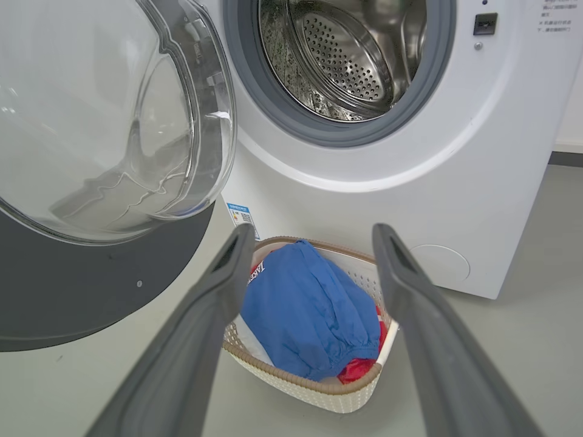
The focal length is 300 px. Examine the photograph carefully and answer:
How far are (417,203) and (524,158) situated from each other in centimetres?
15.9

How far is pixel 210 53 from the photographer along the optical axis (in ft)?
1.603

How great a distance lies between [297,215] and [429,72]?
364 millimetres

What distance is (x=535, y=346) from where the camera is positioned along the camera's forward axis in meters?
0.481

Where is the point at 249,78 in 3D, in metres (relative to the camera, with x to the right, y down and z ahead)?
(-0.071, -0.239, 0.513)

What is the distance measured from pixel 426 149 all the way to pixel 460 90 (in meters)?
0.093

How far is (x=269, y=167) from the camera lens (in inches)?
23.22

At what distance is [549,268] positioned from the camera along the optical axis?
0.587 meters

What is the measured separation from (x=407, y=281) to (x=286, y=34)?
0.853m

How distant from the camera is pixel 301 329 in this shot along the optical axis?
19.04 inches

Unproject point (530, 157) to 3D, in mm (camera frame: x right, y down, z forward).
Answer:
(301, -77, 356)

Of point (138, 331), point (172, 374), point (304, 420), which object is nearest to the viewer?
point (172, 374)

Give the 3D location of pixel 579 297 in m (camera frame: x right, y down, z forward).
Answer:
(0.550, 0.151, 0.528)

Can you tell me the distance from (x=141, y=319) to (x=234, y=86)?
55.1 cm

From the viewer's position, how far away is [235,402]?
1.709ft

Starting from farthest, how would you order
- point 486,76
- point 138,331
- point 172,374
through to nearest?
point 138,331, point 486,76, point 172,374

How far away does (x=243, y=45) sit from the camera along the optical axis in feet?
1.596

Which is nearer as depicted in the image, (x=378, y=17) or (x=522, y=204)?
(x=522, y=204)

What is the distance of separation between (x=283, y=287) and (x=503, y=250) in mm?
367

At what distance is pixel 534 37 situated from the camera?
0.284 metres

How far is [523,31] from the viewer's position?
0.945 feet

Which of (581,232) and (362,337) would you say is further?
(581,232)

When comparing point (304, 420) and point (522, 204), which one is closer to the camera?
point (522, 204)
